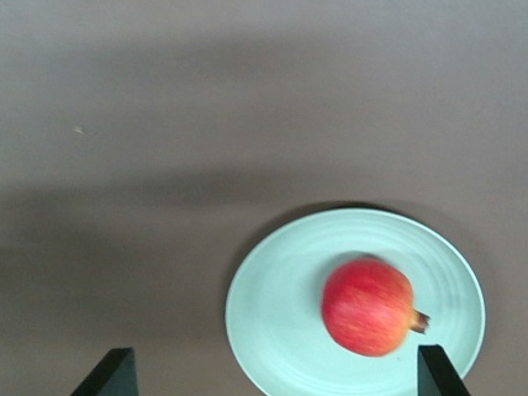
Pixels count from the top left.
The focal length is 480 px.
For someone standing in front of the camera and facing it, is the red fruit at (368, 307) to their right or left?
left
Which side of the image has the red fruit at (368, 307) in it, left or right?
right
